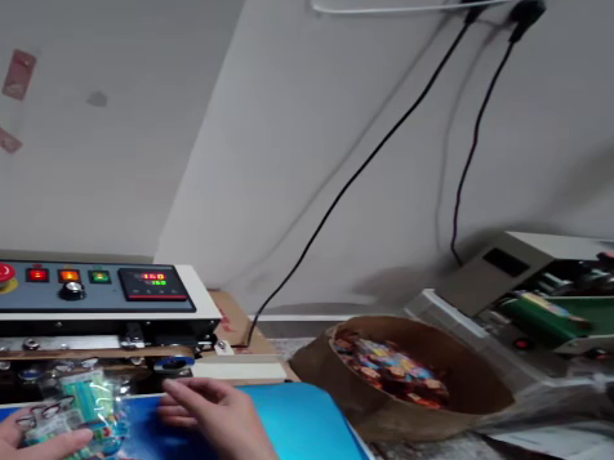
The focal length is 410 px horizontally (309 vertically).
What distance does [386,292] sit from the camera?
1258mm

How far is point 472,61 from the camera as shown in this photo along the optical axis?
0.864 metres

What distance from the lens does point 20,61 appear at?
1.101ft

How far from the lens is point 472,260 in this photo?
1260 millimetres

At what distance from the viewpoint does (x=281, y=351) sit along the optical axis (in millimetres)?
1209

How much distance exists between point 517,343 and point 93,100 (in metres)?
1.124

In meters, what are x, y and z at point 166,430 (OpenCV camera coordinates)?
(-0.129, 0.270, 0.360)

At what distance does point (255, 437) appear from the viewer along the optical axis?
0.319 m

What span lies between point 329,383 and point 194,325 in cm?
65.1

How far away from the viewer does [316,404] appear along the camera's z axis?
1.629 feet

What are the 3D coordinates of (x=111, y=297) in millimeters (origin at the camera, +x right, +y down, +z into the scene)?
(-203, 93, 400)

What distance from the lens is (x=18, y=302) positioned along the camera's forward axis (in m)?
0.336

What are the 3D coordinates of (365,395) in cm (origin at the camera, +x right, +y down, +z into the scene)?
(12.6, 45.7, 88.7)

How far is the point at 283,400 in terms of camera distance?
49.4 cm
